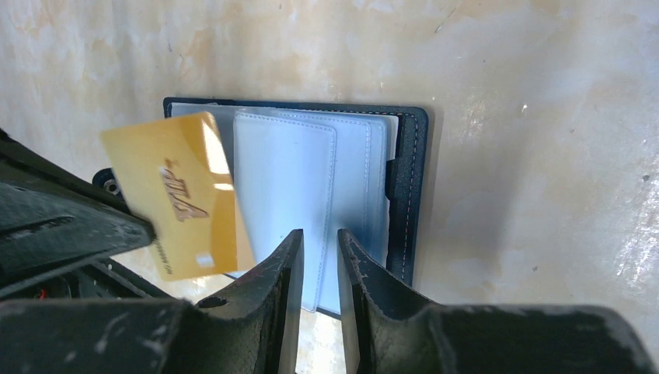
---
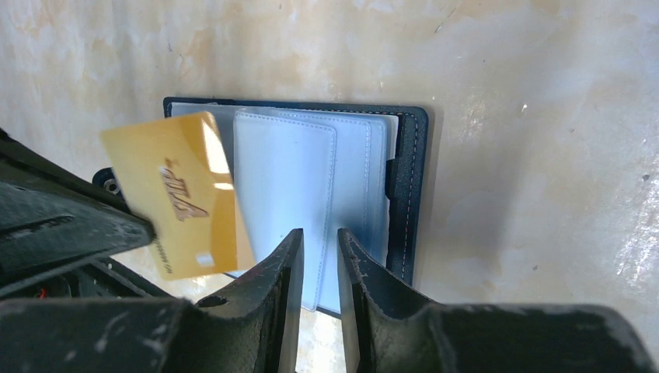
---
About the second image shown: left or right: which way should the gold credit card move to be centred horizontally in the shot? right
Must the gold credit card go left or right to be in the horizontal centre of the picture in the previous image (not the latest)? right
